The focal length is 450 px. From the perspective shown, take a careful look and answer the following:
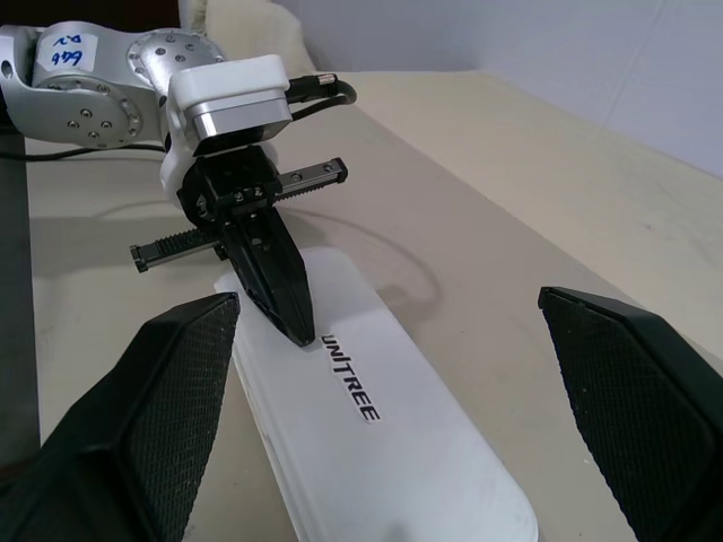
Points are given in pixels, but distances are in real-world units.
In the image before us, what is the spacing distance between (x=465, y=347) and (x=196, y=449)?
22.4cm

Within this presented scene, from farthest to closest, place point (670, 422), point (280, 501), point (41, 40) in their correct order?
point (41, 40)
point (280, 501)
point (670, 422)

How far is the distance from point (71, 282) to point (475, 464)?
0.864ft

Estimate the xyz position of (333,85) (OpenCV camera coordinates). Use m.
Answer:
(-0.011, -0.096, 0.229)

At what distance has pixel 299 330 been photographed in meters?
0.217

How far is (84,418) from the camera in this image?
0.190 ft

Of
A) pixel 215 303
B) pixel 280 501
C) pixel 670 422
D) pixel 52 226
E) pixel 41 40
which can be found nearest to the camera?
pixel 670 422

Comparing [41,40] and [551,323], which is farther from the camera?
[41,40]

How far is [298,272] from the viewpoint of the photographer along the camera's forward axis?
0.230 metres

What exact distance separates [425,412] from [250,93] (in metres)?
0.165

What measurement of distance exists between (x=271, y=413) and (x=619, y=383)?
6.29 inches

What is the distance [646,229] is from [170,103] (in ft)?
1.531

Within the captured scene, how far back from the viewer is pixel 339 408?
208 millimetres

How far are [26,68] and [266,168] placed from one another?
0.474 ft

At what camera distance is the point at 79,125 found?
10.05 inches

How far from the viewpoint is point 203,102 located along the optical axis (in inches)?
7.03

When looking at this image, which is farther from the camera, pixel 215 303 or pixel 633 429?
pixel 215 303

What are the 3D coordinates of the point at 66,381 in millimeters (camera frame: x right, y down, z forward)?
(-149, 57, 226)

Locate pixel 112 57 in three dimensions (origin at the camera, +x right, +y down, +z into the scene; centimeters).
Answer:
(-13.7, -12.1, 24.7)

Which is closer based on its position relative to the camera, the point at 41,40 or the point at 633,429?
the point at 633,429

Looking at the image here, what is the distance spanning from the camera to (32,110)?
0.797ft

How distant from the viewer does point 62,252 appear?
0.304 m

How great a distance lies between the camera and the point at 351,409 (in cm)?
20.9
